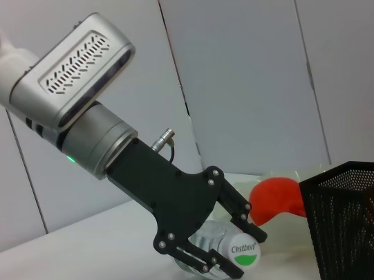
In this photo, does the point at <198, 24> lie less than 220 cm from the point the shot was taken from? yes
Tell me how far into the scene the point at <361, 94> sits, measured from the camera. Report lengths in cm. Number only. 63.7
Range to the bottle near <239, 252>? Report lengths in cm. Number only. 40.3
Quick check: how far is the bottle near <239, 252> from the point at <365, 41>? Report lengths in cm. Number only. 38.1
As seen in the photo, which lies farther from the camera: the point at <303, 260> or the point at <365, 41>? point at <365, 41>
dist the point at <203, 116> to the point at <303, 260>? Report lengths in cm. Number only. 57.6
